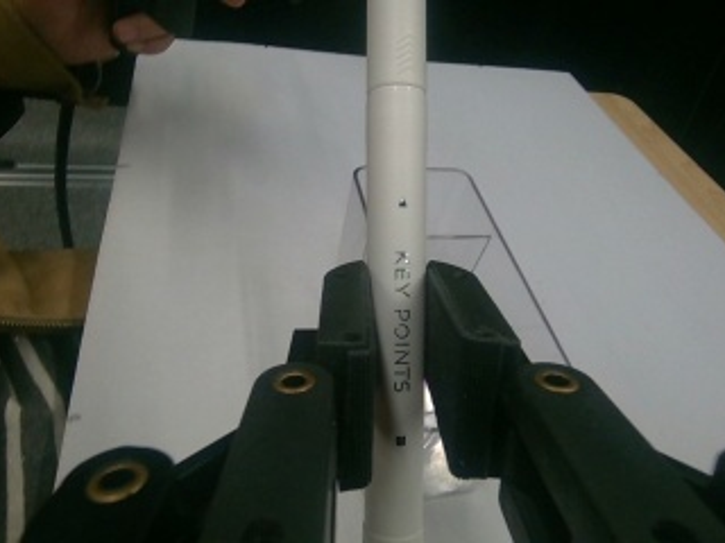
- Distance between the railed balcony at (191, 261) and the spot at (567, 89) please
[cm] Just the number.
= Can't see any railed balcony.
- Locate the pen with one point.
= (397, 261)
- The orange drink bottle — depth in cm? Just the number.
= No orange drink bottle visible.
